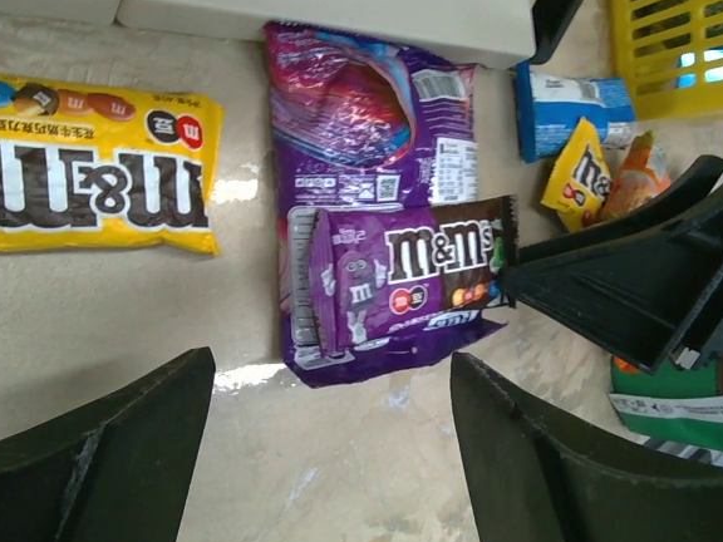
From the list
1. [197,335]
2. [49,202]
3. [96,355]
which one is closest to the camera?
[49,202]

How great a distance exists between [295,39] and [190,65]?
0.044m

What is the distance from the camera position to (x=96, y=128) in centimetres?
15.8

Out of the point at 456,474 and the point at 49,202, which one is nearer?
the point at 49,202

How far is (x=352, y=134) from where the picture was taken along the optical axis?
209mm

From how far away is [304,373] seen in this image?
0.684ft

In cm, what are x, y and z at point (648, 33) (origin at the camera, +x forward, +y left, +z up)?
(37.9, -22.1, 18.3)

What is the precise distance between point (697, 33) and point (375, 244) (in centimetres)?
31.2

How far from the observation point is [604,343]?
23.0 centimetres

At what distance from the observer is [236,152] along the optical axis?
210 millimetres

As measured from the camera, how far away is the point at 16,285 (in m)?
0.162

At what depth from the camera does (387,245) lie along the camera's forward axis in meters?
0.215

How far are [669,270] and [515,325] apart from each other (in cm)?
12.4

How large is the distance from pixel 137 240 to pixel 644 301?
0.712 feet

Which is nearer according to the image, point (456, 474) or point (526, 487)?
point (526, 487)

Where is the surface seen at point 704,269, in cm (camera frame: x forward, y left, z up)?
(21.1, -14.9, 0.1)

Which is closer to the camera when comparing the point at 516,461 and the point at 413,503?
the point at 516,461

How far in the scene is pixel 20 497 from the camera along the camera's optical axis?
0.203 feet

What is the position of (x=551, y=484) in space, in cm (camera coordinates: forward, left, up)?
(7.5, -3.0, -3.3)

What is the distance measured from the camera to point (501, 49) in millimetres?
275

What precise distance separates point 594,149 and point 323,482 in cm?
28.2

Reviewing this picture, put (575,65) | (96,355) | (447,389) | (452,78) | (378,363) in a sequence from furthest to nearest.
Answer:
(575,65), (447,389), (452,78), (378,363), (96,355)

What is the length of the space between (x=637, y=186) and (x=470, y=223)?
0.173 metres
